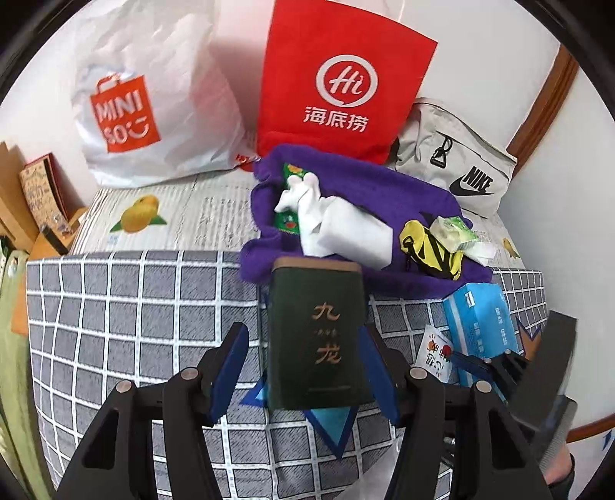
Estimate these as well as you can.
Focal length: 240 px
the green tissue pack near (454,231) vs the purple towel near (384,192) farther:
the purple towel
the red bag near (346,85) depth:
9.8 inches
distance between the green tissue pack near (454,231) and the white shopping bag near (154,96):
15.8 inches
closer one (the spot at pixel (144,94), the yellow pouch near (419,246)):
the spot at pixel (144,94)
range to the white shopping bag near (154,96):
6.1 inches
